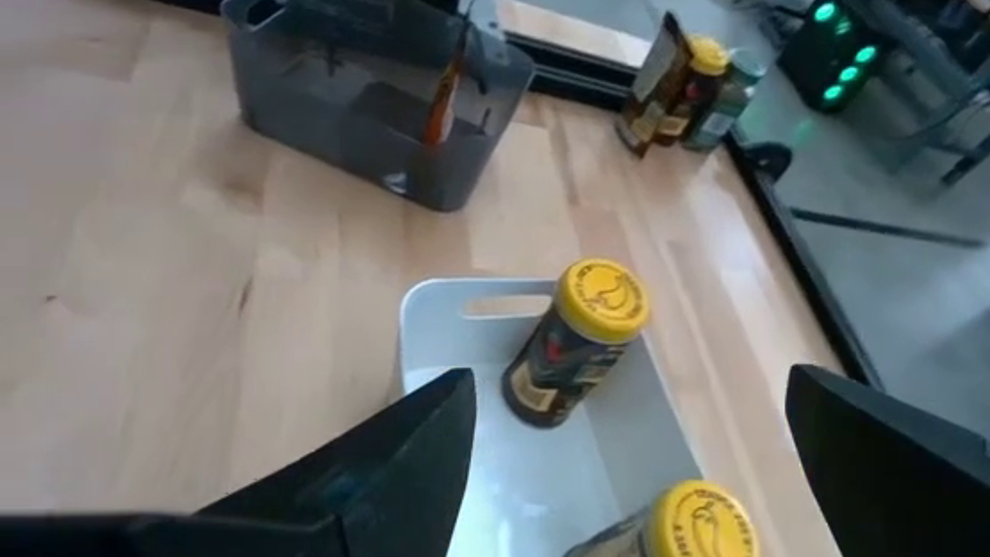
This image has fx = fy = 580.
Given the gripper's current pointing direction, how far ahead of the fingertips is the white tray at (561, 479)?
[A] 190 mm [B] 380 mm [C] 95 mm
[A] 190 mm
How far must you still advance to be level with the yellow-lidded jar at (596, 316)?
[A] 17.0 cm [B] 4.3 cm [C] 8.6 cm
[A] 17.0 cm
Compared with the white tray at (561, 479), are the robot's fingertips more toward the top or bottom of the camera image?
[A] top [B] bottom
[A] top
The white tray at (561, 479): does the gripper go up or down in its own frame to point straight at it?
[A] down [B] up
[A] down
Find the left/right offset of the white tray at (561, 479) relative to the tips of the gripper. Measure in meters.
0.015 m to the left
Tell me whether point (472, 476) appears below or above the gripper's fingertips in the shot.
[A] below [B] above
[A] below
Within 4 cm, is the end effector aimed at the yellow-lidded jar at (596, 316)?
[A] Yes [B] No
[B] No
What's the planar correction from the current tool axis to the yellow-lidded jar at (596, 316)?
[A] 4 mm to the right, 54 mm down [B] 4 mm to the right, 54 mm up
[A] 4 mm to the right, 54 mm down
